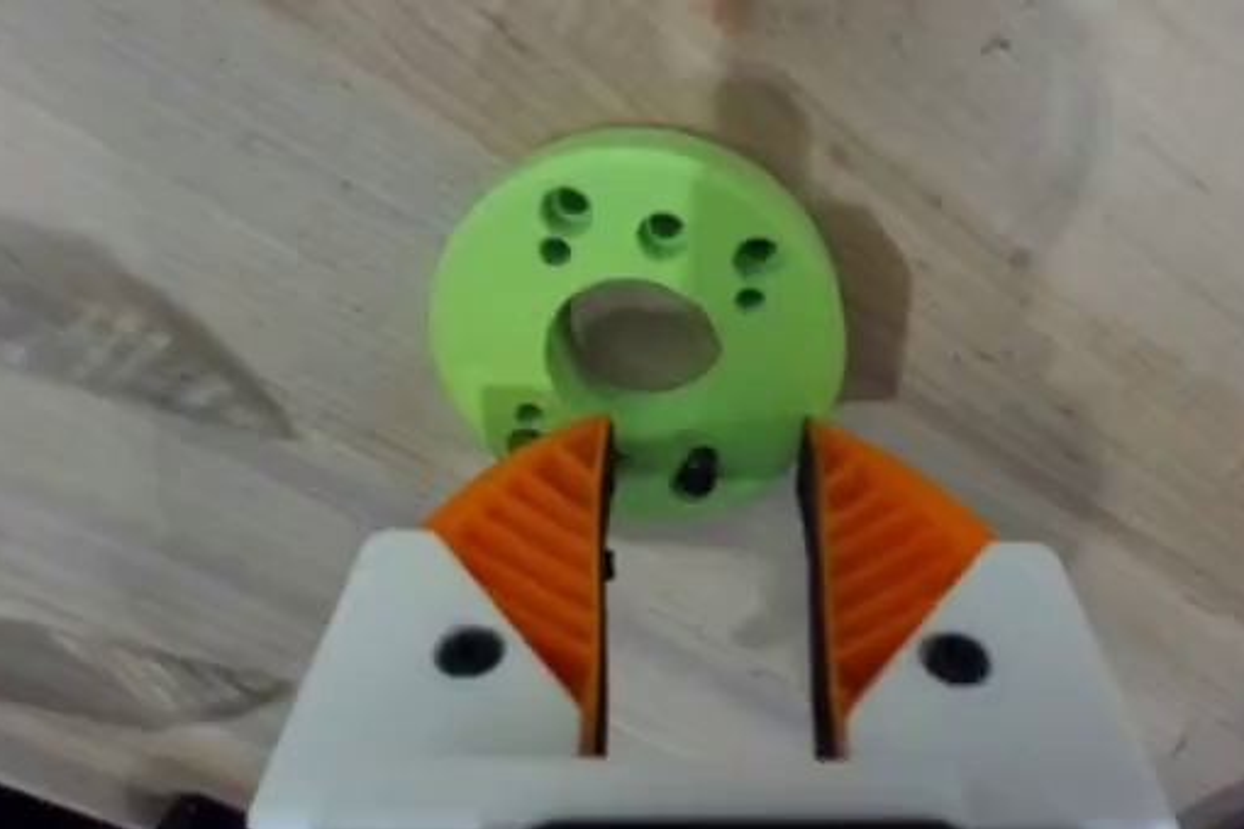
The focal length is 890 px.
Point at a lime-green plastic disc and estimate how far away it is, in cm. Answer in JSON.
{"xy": [567, 230], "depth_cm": 17.9}
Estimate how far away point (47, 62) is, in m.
0.180
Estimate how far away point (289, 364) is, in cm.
21.7
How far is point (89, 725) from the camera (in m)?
0.303
